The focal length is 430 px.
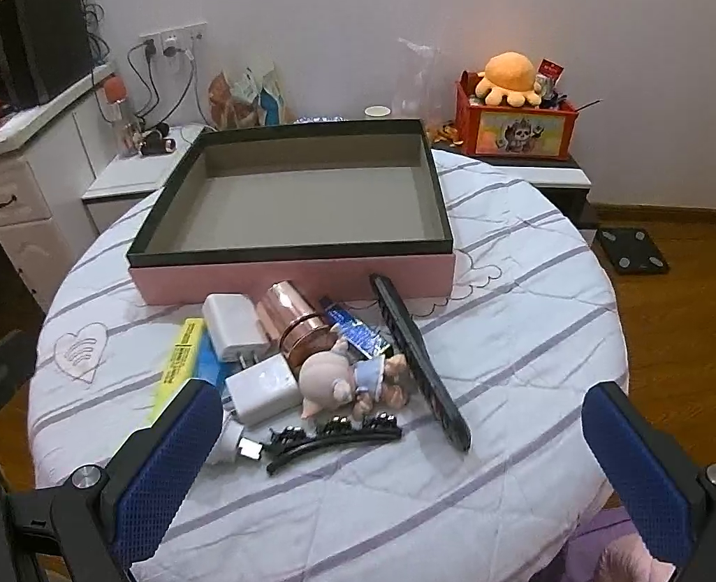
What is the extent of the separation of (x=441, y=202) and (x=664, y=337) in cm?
121.7

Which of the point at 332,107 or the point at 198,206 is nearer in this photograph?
the point at 198,206

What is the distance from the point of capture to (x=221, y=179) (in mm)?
516

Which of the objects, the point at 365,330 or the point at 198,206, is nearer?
the point at 365,330

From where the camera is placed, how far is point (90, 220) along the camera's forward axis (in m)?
1.14

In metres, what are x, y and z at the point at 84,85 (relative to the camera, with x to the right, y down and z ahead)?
(-0.854, -0.599, 1.012)

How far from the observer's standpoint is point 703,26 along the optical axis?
91.6cm

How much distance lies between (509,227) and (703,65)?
1.45 metres

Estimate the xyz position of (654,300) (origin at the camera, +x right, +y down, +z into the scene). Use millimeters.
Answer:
(1022, 50, 1243)

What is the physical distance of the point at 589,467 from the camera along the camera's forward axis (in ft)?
0.80

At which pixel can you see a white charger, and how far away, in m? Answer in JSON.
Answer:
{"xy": [230, 327], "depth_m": 0.316}

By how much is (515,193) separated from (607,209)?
134.2 centimetres

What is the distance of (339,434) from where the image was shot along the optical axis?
27.3 centimetres

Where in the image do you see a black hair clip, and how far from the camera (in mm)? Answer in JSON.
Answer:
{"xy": [331, 432], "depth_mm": 276}

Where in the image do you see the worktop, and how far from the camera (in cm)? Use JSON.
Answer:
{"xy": [513, 344], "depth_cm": 32.1}

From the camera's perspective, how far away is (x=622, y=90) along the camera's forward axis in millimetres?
1151

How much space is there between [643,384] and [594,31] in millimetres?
1106

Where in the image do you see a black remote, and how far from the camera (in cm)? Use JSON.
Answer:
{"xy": [418, 362], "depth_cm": 27.2}

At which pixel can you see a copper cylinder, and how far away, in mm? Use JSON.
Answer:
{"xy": [296, 320], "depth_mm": 305}

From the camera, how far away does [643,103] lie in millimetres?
1173

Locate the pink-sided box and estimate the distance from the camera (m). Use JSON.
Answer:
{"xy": [296, 274], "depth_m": 0.348}

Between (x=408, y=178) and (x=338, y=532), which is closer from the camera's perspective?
(x=338, y=532)

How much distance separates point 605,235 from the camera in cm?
146.1
